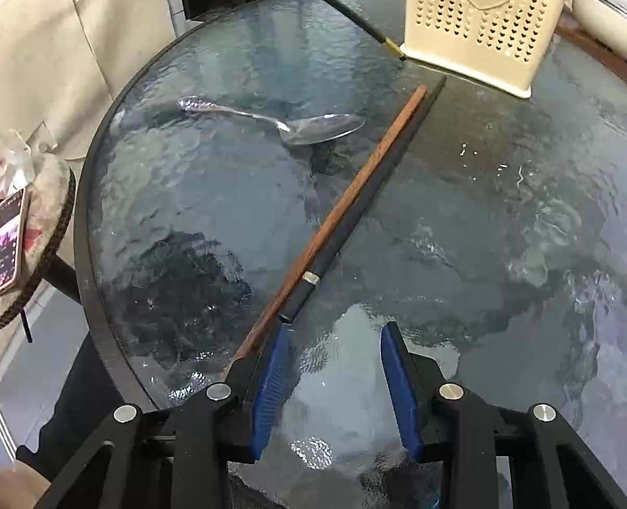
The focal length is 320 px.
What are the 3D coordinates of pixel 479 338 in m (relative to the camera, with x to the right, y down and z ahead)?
(0.074, 0.038, 0.127)

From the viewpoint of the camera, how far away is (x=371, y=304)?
13.9 cm

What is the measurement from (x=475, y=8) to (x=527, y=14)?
0.045 metres

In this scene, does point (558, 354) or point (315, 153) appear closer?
point (558, 354)

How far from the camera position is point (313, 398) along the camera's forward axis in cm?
12.0

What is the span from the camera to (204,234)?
16.3 centimetres

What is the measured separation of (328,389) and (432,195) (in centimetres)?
11.6

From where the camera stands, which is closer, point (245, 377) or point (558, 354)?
point (245, 377)

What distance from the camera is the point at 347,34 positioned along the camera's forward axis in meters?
0.291

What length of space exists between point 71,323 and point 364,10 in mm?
1178

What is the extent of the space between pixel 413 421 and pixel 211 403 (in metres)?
0.049

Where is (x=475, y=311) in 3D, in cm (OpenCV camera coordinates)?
(7.4, 2.7, 13.3)

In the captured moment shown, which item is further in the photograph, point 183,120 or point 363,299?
point 183,120

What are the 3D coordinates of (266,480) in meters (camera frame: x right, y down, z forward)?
(-0.020, 0.089, 0.103)

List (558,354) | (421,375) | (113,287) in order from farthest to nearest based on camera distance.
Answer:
(113,287) > (558,354) > (421,375)

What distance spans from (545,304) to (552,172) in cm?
10.9

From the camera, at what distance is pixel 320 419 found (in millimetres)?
116

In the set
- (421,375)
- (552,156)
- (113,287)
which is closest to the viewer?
(421,375)

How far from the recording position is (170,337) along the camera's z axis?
135 mm

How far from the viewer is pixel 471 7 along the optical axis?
0.183 metres

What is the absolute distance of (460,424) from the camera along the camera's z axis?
0.060 metres

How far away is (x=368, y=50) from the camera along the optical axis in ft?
0.874

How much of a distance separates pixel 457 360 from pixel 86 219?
0.229 meters
